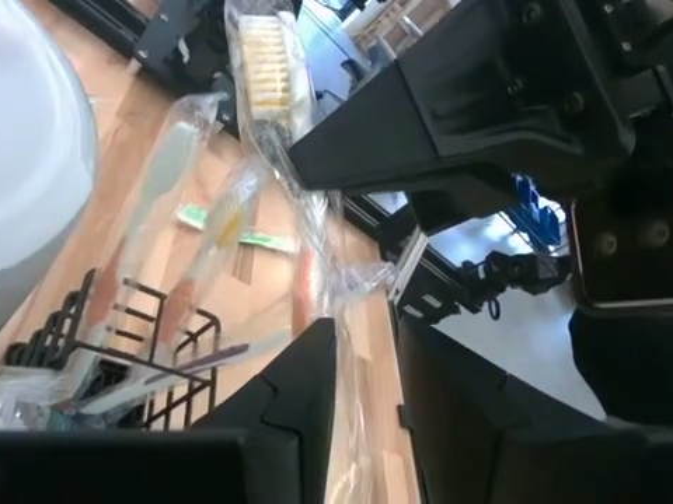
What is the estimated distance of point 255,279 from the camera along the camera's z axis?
0.451 m

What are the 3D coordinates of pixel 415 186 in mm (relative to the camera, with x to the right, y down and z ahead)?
(25, -20, 143)

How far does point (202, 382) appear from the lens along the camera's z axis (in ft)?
0.765

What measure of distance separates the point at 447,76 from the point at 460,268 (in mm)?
770

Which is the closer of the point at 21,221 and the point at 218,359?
the point at 21,221

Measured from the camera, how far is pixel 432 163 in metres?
0.123

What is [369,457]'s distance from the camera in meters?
0.437

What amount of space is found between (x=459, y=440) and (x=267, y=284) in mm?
400

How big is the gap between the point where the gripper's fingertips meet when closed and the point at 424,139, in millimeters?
54

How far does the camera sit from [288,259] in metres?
0.510

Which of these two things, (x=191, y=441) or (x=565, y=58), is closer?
(x=191, y=441)

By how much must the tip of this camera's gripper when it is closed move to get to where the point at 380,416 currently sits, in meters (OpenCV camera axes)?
(0.039, 0.156, 0.375)

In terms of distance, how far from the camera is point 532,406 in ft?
0.209

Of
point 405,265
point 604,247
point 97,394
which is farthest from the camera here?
point 405,265

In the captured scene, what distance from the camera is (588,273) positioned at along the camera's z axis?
165mm

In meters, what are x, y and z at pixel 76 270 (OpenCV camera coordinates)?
(-0.183, 0.013, 0.314)

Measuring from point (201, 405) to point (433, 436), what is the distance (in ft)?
0.932

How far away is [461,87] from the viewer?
12.5 centimetres

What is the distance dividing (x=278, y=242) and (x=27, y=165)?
0.421 m

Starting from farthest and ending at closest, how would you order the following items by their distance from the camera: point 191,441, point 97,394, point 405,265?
point 405,265 → point 97,394 → point 191,441

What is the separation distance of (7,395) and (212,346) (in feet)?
0.441

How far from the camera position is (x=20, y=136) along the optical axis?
90 mm

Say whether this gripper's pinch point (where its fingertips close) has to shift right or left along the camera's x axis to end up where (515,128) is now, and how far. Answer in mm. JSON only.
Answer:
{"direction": "right", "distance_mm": 40}

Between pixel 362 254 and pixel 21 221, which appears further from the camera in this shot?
pixel 362 254

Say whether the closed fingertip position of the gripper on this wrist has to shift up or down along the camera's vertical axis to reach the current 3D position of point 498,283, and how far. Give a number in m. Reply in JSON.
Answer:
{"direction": "down", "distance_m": 0.036}

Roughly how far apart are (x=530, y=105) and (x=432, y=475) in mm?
98

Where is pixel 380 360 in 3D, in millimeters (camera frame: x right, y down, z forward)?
(53, 130, 543)
